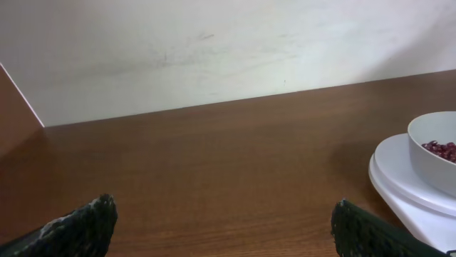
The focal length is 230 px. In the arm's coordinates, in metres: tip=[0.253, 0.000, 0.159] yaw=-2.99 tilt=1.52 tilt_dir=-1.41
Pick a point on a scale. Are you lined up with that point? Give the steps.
Scale: at (423, 206)
Spot straight below the gripper: below the image
Gap right in the image ~ 0.184 m
Gap up in the image ~ 0.104 m
Image right, in the arm's axes = (cos(yaw), sin(yaw)) = (cos(-2.99), sin(-2.99)) = (-0.989, -0.151)
Image up, in the arm's axes = (-sin(yaw), cos(yaw)) = (0.151, -0.989)
Move = gap right * image right + gap up * image up = 0.184 * (-0.989, -0.151) + 0.104 * (0.151, -0.989) = (-0.166, -0.131) m
Target = tip + move = (0.253, 0.000) + (-0.166, -0.131) = (0.087, -0.131) m
Distance to move = sqrt((-0.166)**2 + (-0.131)**2) = 0.211 m
Lined up (within 0.02 m)? 0.211 >= 0.02, so no
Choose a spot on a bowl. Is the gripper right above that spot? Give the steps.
Bowl: at (432, 127)
Spot straight below the gripper: below the image
Gap right in the image ~ 0.242 m
Gap up in the image ~ 0.186 m
Image right, in the arm's axes = (cos(yaw), sin(yaw)) = (cos(-2.99), sin(-2.99)) = (-0.989, -0.151)
Image up, in the arm's axes = (-sin(yaw), cos(yaw)) = (0.151, -0.989)
Move = gap right * image right + gap up * image up = 0.242 * (-0.989, -0.151) + 0.186 * (0.151, -0.989) = (-0.211, -0.220) m
Target = tip + move = (0.253, 0.000) + (-0.211, -0.220) = (0.042, -0.220) m
Distance to move = sqrt((-0.211)**2 + (-0.220)**2) = 0.305 m
Lined up (within 0.02 m)? 0.305 >= 0.02, so no
